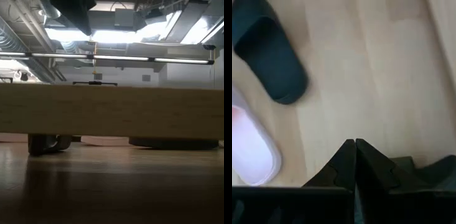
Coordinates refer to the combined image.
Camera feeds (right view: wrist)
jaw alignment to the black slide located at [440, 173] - Right by 0.111 metres / down by 0.090 metres.
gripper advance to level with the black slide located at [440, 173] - 0.102 metres.
